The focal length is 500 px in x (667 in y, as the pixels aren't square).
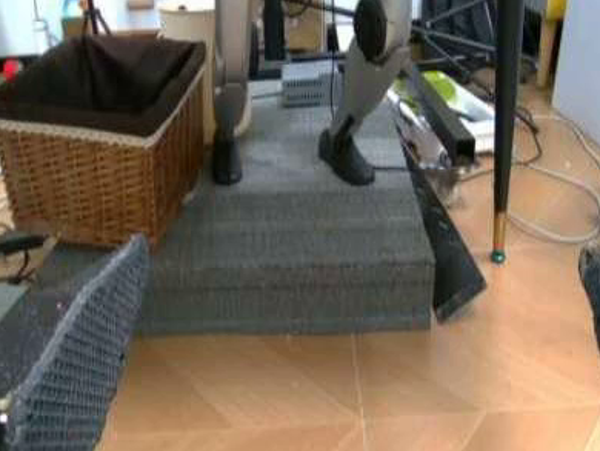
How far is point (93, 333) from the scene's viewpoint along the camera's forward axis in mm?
95

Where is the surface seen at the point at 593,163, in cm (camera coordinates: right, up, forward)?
(88.7, 14.0, 148.3)

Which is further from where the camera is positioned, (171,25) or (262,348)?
(171,25)

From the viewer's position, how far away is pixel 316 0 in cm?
208.1

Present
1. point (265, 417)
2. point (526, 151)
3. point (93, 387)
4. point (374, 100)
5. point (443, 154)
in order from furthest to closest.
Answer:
point (526, 151) > point (443, 154) > point (374, 100) > point (265, 417) > point (93, 387)

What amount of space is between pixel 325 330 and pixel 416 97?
85.9cm

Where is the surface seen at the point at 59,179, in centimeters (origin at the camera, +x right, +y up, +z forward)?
(-46.1, 6.6, 95.7)

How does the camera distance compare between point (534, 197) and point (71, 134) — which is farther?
point (534, 197)

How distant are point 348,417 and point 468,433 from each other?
19.3 cm

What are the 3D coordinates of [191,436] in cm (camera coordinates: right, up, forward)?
(-17.9, -26.0, 81.2)

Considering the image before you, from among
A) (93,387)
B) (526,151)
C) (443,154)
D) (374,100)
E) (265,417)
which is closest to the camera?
(93,387)

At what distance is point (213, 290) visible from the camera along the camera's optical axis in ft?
3.148

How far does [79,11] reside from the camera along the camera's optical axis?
7.728 feet

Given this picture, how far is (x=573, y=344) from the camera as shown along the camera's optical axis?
2.986 feet

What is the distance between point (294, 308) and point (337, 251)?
0.118m

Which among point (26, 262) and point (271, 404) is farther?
point (26, 262)

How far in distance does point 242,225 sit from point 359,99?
1.089 feet

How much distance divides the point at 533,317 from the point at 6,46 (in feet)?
8.697

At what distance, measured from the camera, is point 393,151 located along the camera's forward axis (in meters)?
1.304

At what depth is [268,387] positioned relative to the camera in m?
0.883

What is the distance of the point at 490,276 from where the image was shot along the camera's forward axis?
3.556ft

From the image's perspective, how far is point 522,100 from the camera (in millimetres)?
1923

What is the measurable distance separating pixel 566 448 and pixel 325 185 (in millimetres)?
652
